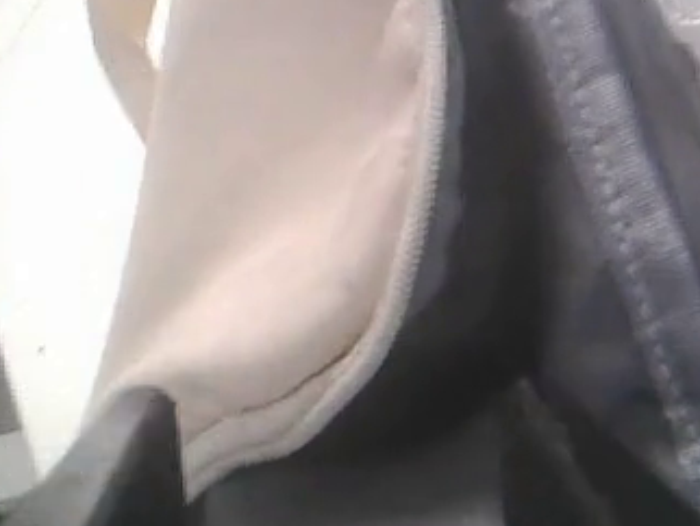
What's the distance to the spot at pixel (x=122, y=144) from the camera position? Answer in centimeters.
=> 35.1 cm
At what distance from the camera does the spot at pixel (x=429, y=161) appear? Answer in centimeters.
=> 18.3 cm
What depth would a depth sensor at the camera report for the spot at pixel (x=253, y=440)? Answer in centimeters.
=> 20.3 cm
